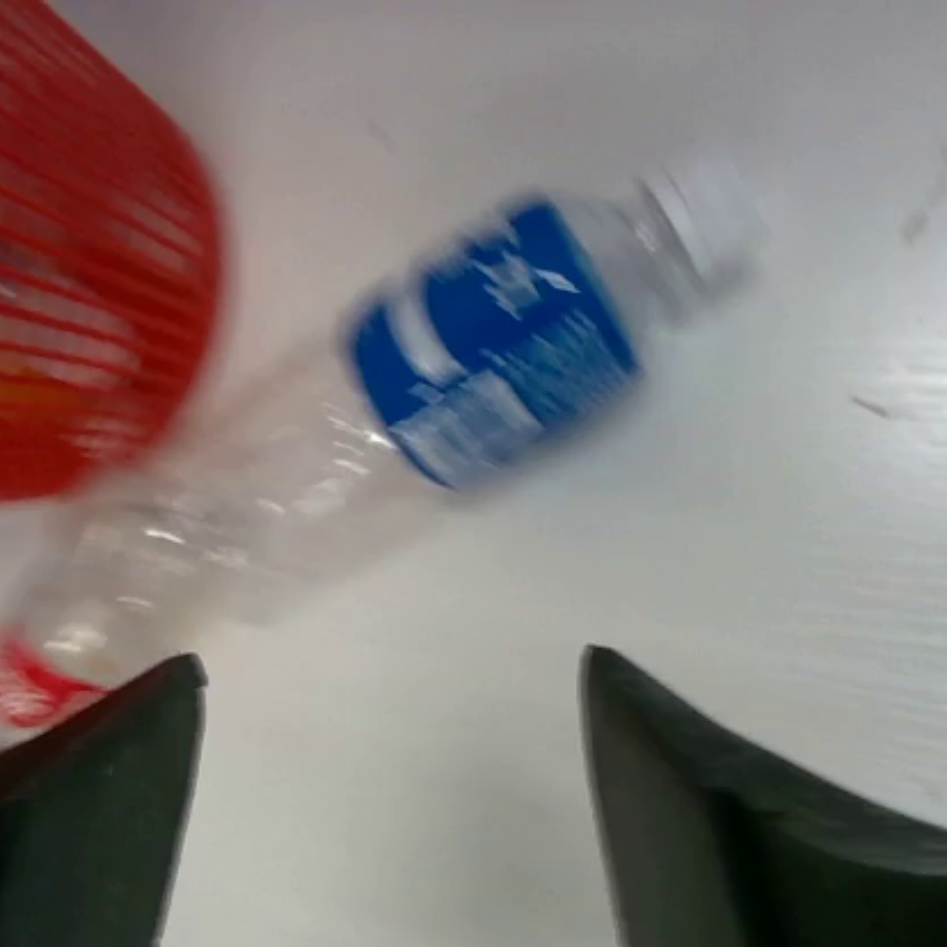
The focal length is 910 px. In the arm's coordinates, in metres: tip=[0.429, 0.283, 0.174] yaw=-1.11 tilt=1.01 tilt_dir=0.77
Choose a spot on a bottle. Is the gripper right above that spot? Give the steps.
Bottle: at (518, 330)
Where the gripper would land: (616, 644)
Offset right in the picture ≈ -0.005 m
Offset up in the picture ≈ 0.080 m
Picture right, in the arm's axes = (cos(yaw), sin(yaw)) = (cos(-1.11), sin(-1.11)) = (0.445, -0.896)
Picture up, in the arm's axes = (-sin(yaw), cos(yaw)) = (0.896, 0.445)
Move = offset right × picture right + offset up × picture up = -0.005 × (0.445, -0.896) + 0.080 × (0.896, 0.445) = (0.069, 0.040) m
Target = tip + move = (0.429, 0.283) + (0.069, 0.040) = (0.498, 0.323) m
Distance to move = √(0.069² + 0.040²) = 0.080 m
Lined up (within 0.02 m)? 0.080 ≥ 0.02, so no
